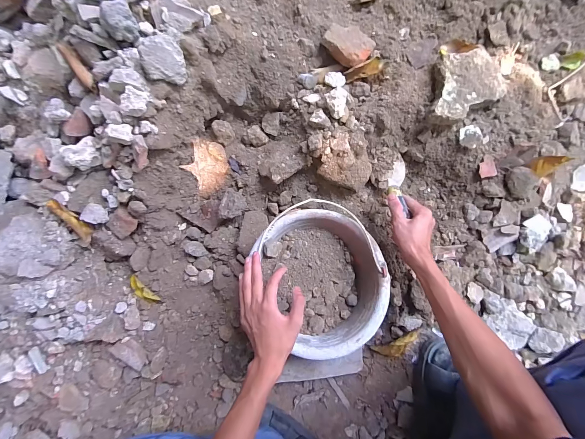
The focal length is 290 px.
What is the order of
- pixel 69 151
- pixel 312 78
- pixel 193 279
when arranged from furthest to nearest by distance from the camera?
pixel 193 279 → pixel 312 78 → pixel 69 151

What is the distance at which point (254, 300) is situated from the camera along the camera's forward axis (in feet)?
1.502

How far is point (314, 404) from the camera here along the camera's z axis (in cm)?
63.4

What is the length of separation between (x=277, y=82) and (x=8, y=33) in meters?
0.506

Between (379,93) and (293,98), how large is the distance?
0.576 feet

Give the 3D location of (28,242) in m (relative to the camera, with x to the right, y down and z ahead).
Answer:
(-0.505, 0.044, 0.546)

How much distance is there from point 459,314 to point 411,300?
16.5 cm

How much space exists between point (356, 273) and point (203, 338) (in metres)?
0.387

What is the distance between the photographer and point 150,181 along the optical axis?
56.8 centimetres

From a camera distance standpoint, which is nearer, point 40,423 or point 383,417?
point 383,417

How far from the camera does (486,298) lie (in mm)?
583

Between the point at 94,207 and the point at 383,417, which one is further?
the point at 383,417

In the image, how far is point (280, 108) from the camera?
60.1cm

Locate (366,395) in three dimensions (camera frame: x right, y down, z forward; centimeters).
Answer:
(16.0, 38.1, 61.6)

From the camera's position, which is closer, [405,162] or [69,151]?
[69,151]

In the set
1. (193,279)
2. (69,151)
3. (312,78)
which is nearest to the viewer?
(69,151)

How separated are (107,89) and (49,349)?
0.545 m

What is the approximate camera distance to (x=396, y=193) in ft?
1.798

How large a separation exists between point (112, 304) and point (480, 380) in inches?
26.17

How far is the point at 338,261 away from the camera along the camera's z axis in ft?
1.832

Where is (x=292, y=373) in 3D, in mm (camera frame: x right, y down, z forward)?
(0, 319, 590)

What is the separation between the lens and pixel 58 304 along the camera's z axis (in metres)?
0.568

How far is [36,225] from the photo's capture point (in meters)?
0.546
